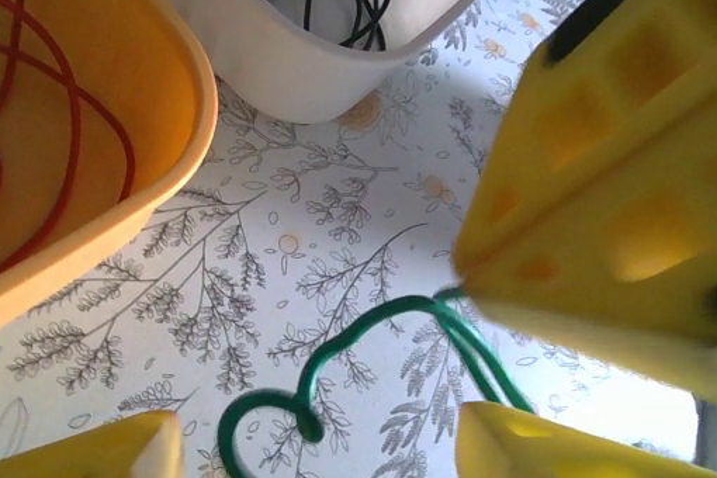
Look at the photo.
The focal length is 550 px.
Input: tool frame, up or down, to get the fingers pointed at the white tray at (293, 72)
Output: up
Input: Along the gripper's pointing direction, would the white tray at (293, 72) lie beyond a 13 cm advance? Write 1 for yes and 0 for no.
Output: 1
